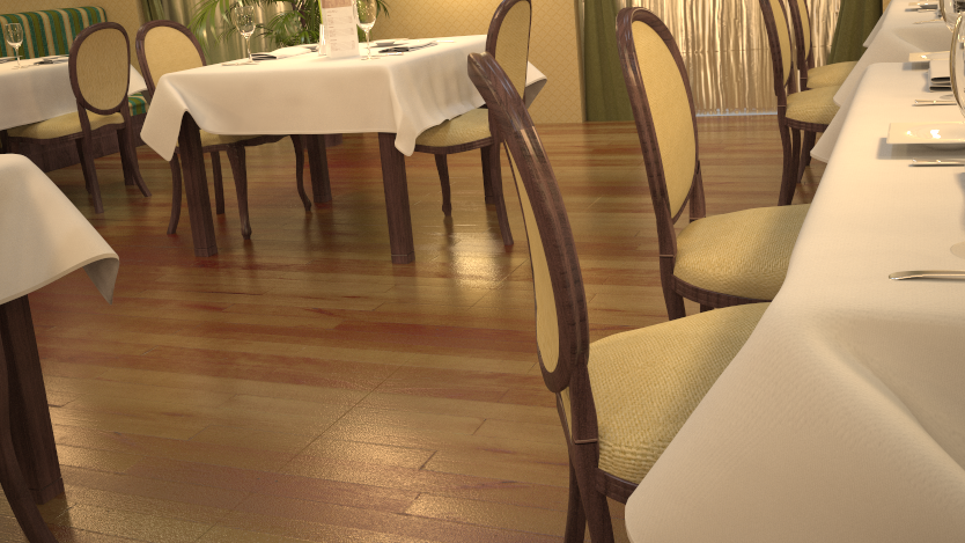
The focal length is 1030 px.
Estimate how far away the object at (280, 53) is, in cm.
443.9
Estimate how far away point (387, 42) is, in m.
4.506
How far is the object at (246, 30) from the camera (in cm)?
423.9
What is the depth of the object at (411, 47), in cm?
422.2
